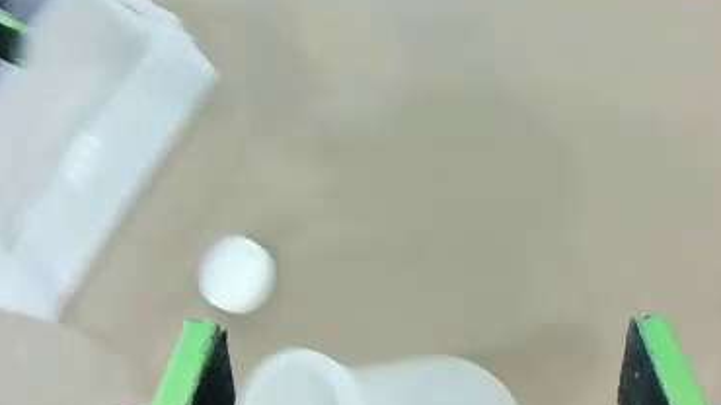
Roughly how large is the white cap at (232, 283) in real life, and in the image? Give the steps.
Real size ≈ 5.4 cm
Opposite edges: (220, 309), (253, 243)
Apparent size = √((253 − 220)² + (309 − 243)²) = 74 px
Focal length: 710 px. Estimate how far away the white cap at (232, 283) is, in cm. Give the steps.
Depth = focal length × real size ÷ apparent size = 710 × 5.4 ÷ 74 = 51.8 cm
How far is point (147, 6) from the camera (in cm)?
56.4
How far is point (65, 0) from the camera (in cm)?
64.6
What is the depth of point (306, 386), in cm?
25.3
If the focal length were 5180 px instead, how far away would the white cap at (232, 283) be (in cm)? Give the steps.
Depth = focal length × real size ÷ apparent size = 5180 × 5.4 ÷ 74 = 378.0 cm
